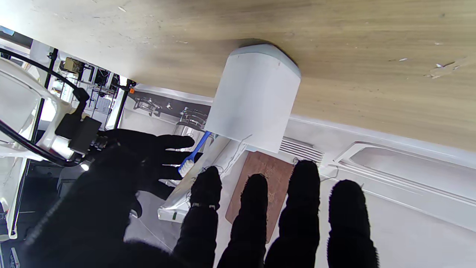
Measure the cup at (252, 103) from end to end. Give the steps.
Real size ≈ 11.0 cm
Edge pixels: (240, 141), (271, 45)
Size in the image = √((271 - 240)² + (141 - 45)²) = 101 px
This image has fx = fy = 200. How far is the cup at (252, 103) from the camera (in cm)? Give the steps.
Depth = focal length × real size / size in the image = 200 × 11.0 / 101 = 21.8 cm
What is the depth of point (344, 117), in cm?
43.4
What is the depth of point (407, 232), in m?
0.456
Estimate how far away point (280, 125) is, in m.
0.245
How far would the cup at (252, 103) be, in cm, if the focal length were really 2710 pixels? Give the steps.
Depth = focal length × real size / size in the image = 2710 × 11.0 / 101 = 295.1 cm
